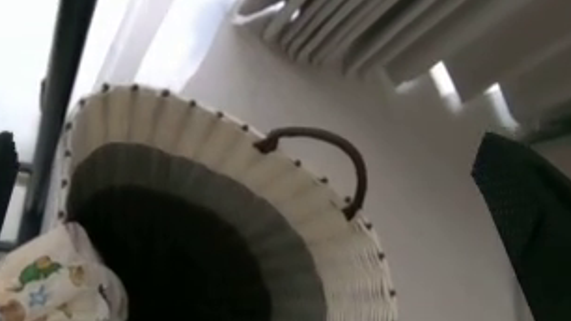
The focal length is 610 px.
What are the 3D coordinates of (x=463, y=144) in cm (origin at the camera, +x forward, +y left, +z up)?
(167.7, -46.0, 4.2)

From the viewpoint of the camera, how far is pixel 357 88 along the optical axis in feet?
5.14

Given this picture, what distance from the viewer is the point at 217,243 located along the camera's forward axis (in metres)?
1.14

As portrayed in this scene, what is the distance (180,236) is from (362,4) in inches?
23.84

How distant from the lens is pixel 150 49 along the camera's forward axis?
1.30m

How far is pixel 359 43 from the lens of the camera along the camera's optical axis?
4.740ft

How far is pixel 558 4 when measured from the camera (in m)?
1.36

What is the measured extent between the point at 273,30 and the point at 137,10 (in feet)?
1.04

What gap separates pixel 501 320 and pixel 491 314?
28 millimetres

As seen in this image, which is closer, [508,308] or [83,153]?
[83,153]

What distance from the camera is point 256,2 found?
1328mm

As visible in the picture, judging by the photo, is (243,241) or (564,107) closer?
(243,241)

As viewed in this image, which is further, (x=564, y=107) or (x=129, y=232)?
(x=564, y=107)

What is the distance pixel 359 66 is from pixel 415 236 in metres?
0.43

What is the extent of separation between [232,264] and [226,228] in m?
0.07

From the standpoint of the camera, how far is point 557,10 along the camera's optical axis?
54.13 inches

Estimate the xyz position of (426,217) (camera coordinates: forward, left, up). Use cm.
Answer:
(156.0, -34.0, -14.1)

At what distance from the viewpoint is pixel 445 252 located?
61.29 inches

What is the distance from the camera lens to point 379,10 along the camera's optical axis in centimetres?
129.1

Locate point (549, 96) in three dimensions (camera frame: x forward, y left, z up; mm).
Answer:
(1633, -657, 163)

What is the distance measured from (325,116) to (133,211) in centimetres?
60.9
